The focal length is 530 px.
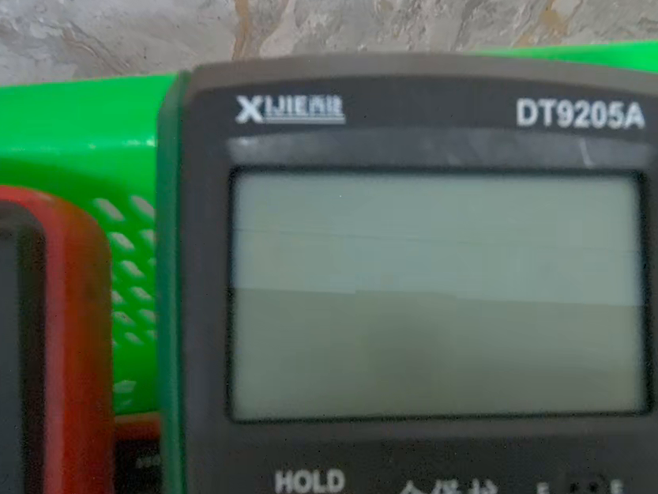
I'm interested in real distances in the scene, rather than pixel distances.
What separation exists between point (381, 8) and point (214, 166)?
7.45 inches

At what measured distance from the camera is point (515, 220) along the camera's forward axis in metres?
0.064

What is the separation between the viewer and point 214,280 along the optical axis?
0.068 m

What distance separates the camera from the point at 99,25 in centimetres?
25.1

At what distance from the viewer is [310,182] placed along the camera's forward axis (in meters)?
0.069

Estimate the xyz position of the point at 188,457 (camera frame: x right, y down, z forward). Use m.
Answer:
(-0.016, 0.024, 0.066)

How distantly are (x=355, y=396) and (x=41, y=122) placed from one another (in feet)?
0.282

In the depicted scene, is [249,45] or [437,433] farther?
[249,45]

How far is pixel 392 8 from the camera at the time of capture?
0.769ft

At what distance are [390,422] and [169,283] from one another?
31 millimetres

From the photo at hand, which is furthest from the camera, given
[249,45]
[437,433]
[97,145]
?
[249,45]

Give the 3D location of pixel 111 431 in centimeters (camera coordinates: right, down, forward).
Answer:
(-3.9, 3.3, 10.7)

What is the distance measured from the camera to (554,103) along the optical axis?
65 mm

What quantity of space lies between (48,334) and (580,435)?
3.37 inches

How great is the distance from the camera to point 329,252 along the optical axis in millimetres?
67

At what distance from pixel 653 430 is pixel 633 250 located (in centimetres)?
2.1

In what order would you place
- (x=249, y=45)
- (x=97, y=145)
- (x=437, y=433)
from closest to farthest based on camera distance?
(x=437, y=433) < (x=97, y=145) < (x=249, y=45)

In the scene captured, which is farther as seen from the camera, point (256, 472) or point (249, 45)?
point (249, 45)

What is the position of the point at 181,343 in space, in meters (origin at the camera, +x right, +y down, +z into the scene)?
(-0.017, 0.011, 0.068)

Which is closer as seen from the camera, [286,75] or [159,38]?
[286,75]

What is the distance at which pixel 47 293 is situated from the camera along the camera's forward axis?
10.1 centimetres

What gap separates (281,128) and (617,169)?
4.2 centimetres

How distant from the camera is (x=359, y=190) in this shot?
68 millimetres
